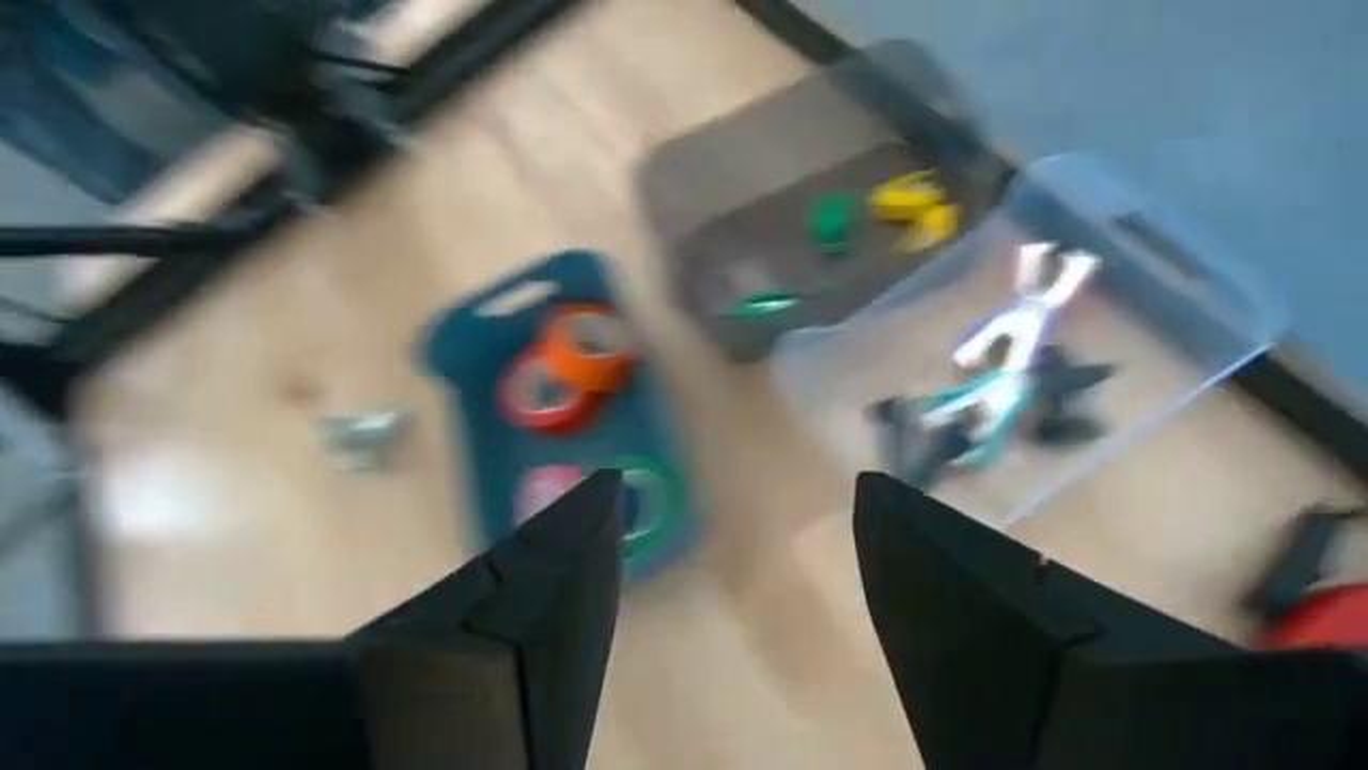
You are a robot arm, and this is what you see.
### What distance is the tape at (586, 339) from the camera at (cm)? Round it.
45 centimetres

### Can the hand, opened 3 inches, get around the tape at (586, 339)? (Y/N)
Y

